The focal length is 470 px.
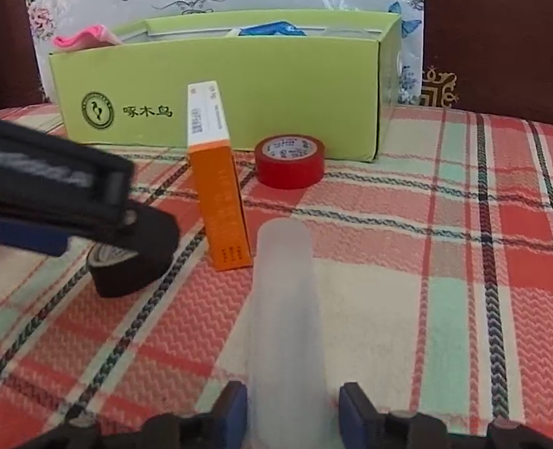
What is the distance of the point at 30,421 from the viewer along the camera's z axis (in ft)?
0.495

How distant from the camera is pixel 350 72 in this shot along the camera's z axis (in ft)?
0.957

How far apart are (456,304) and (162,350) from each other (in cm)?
13.2

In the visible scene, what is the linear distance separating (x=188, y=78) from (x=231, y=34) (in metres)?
0.154

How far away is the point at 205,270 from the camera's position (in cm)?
23.1

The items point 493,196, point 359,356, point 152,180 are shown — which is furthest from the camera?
point 152,180

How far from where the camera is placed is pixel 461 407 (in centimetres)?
15.3

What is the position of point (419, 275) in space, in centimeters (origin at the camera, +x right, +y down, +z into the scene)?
(6.9, 2.4, 22.1)

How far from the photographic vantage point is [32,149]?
0.105 m

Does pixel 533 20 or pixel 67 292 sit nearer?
pixel 67 292

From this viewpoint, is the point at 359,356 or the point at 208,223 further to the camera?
the point at 208,223

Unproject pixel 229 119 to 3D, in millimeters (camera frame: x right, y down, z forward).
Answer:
(-34, -78, 339)

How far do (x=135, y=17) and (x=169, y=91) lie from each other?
22.2 cm

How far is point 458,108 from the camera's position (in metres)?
0.442

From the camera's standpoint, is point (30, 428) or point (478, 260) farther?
point (478, 260)

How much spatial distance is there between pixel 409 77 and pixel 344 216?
0.798ft

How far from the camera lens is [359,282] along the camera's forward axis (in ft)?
0.719

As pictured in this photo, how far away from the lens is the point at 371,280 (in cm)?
22.0

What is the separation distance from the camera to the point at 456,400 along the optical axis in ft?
0.510

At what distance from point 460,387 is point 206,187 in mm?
134

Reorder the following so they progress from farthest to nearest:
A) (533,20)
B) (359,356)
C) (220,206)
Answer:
1. (533,20)
2. (220,206)
3. (359,356)

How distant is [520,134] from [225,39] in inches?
9.99

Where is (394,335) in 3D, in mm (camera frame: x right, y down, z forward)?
(49, 46, 188)
